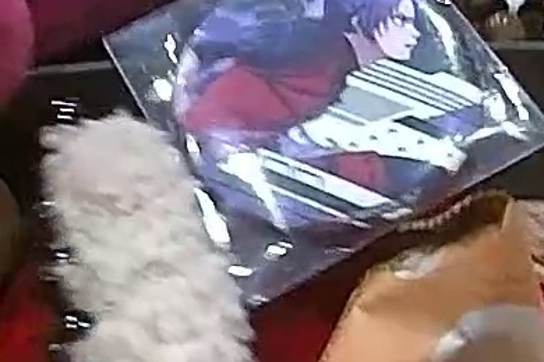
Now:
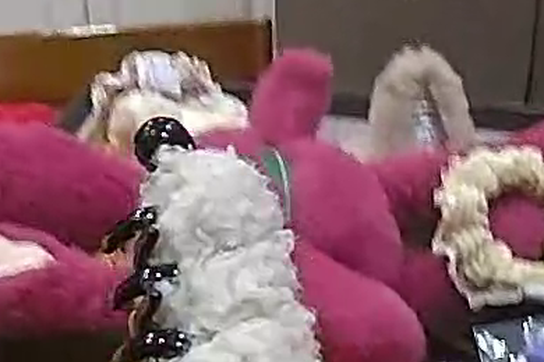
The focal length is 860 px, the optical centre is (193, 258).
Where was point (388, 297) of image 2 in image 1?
out of view
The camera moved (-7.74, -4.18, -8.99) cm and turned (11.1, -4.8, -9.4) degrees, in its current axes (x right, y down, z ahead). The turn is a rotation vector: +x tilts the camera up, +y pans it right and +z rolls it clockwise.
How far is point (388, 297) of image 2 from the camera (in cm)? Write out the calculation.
Same point in image 1: out of view, so can't triangulate
Estimated depth ≈ 23.6 cm
